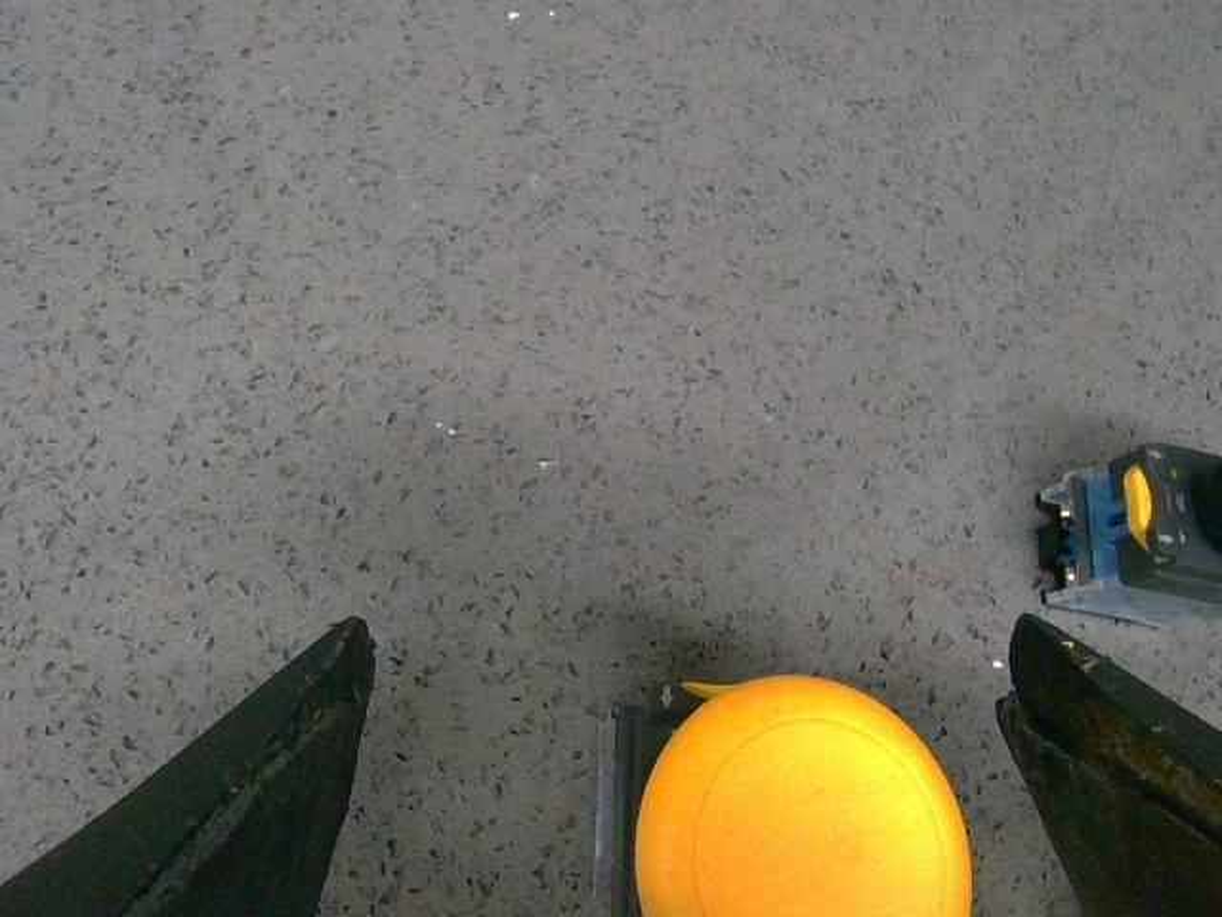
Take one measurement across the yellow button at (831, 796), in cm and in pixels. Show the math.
Actual span: about 3.5 cm
Endpoints: (644, 796), (953, 796)
Span in pixels = 953 - 644 = 309 px
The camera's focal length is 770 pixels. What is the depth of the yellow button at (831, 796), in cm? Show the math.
Distance = focal length * actual span / span in pixels = 770 * 3.5 / 309 = 8.7 cm
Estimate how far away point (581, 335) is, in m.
0.19
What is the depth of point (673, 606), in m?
0.16
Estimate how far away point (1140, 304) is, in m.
0.22
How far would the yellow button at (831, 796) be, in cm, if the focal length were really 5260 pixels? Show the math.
Distance = focal length * actual span / span in pixels = 5260 * 3.5 / 309 = 59.6 cm
